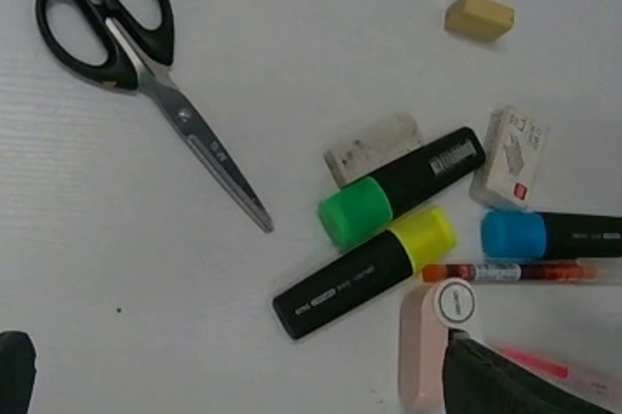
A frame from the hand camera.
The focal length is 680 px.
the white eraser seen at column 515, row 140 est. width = 32 millimetres
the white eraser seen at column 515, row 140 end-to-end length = 56 millimetres
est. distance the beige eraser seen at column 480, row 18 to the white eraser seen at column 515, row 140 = 70 millimetres
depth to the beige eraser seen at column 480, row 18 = 375 millimetres
